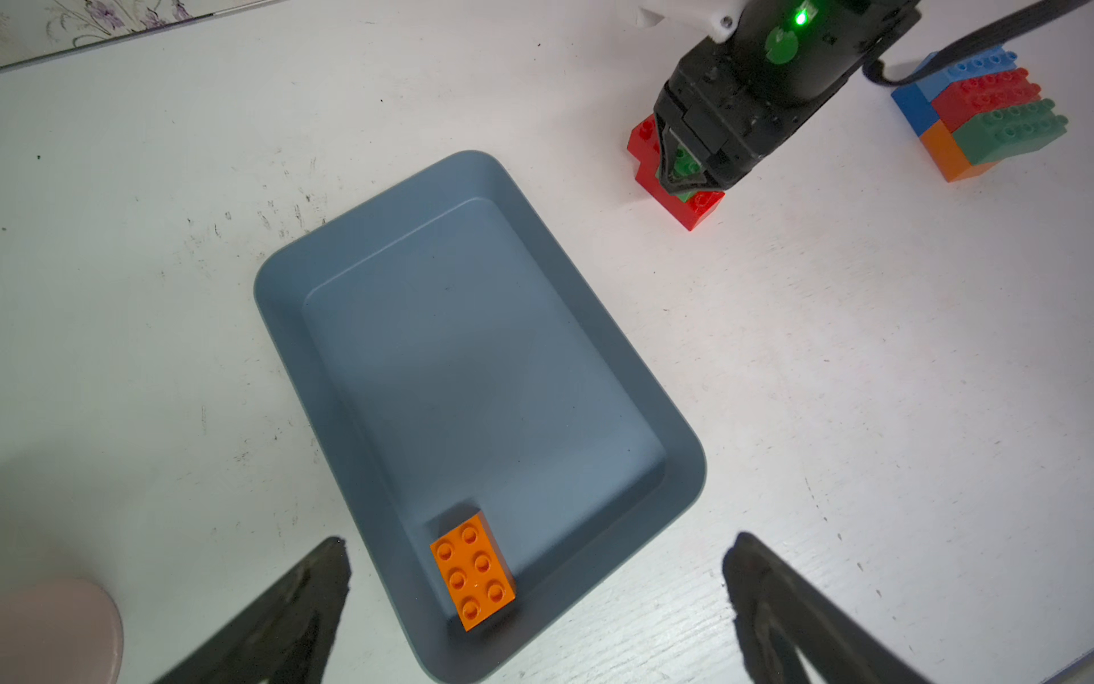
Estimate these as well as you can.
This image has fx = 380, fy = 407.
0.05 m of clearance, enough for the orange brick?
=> yes
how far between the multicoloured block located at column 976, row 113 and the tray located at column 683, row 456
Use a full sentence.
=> As the crow flies, the multicoloured block to the tray is 0.350 m.
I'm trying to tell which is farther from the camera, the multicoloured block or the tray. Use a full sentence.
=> Comparing how far the multicoloured block and the tray are from the camera, the farther is the multicoloured block.
